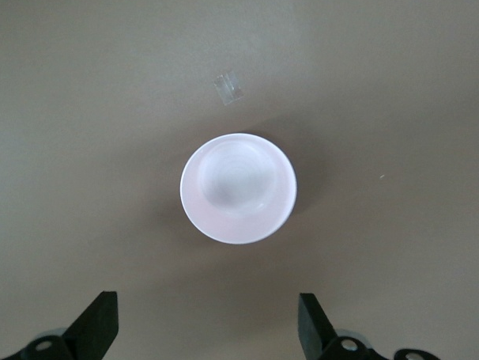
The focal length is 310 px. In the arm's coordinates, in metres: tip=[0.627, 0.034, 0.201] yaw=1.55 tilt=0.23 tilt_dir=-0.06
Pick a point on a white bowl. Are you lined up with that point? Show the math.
White bowl: pixel (239, 180)
Where the gripper would land: (220, 183)
Error right in the image ≈ 0.021 m
Error up in the image ≈ 0.004 m
Image right, in the arm's axes = (cos(yaw), sin(yaw)) = (cos(1.55), sin(1.55)) = (0.021, 1.000)
Image up, in the arm's axes = (-sin(yaw), cos(yaw)) = (-1.000, 0.021)
Move = error right × image right + error up × image up = 0.021 × (0.021, 1.000) + 0.004 × (-1.000, 0.021) = (-0.004, 0.021) m
New position = tip + move = (0.627, 0.034) + (-0.004, 0.021) = (0.623, 0.055) m
Distance to move = √((-0.004)² + 0.021²) = 0.021 m
Lined up (within 0.02 m)? 0.021 ≥ 0.02, so no
